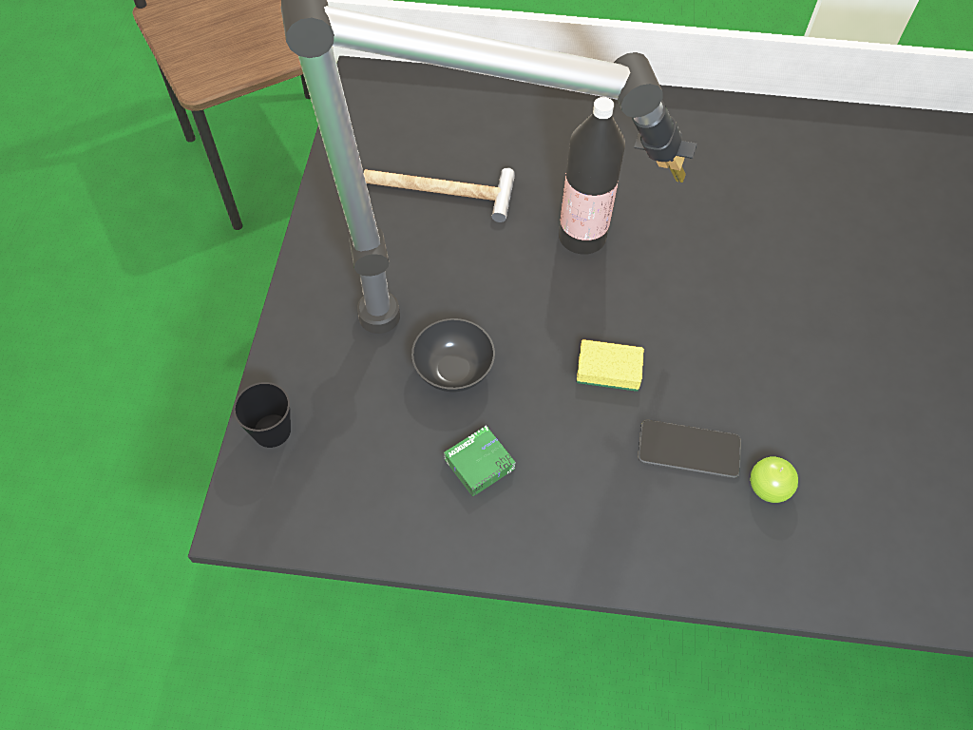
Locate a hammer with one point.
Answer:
(452, 187)

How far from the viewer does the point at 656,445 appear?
1395 millimetres

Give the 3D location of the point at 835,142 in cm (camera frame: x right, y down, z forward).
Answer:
(68.6, -43.8, 175.0)

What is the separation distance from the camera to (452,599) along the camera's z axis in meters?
1.940

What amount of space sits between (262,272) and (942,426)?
1.678m

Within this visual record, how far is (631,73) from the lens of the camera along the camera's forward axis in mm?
1087

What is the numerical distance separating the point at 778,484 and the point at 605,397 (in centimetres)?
29.9

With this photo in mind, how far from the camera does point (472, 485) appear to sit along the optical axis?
1336 millimetres

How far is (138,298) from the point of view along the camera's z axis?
2.339 meters

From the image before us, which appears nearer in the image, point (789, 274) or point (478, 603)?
point (789, 274)

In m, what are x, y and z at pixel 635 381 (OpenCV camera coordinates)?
(0.238, 0.027, 1.428)

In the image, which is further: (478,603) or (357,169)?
(478,603)

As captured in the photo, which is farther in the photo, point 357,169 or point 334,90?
point 357,169

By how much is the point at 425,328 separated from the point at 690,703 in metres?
0.994

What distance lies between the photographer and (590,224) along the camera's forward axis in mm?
1529

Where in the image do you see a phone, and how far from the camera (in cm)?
(690, 449), 139.2 cm

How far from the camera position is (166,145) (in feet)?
8.606

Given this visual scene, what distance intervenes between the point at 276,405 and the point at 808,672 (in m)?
1.252

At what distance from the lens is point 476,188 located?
1.643 m
